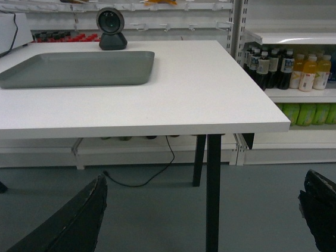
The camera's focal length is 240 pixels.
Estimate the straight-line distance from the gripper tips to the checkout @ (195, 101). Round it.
38 cm
